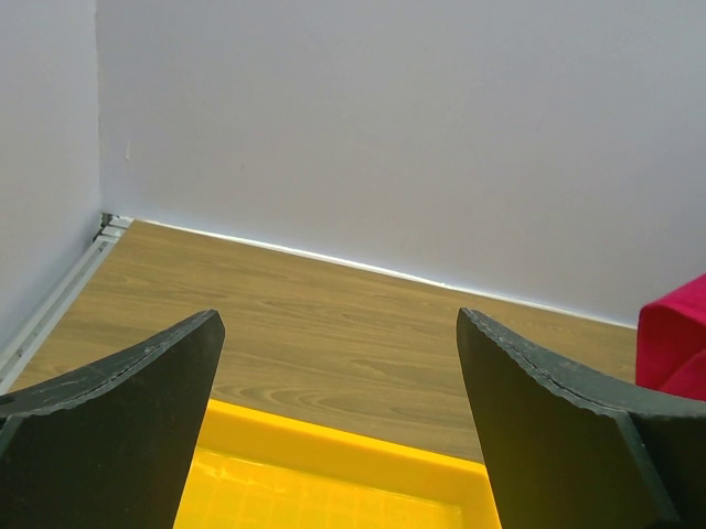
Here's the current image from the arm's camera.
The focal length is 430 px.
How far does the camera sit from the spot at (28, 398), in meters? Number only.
0.075
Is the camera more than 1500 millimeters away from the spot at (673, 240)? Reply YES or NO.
NO
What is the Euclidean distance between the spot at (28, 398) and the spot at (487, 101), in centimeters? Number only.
69.8
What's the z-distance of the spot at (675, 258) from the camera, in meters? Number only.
0.864
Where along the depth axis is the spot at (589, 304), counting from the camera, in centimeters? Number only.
91.6
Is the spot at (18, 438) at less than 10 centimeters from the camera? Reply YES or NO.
YES
